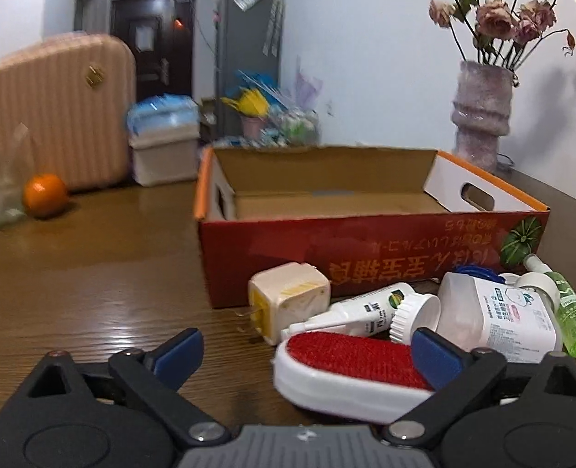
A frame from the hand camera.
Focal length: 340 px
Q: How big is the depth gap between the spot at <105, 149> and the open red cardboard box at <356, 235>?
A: 8.0 inches
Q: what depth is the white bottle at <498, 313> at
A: 6.8 inches
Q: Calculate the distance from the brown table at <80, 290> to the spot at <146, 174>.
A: 10.5 inches
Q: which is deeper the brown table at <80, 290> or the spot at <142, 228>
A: the spot at <142, 228>
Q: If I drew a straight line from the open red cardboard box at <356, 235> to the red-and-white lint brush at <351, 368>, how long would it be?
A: 4.3 inches
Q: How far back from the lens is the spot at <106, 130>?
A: 16.9 inches
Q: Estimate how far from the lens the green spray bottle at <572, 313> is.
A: 7.5 inches
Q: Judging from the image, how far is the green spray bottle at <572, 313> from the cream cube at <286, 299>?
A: 8.6 inches
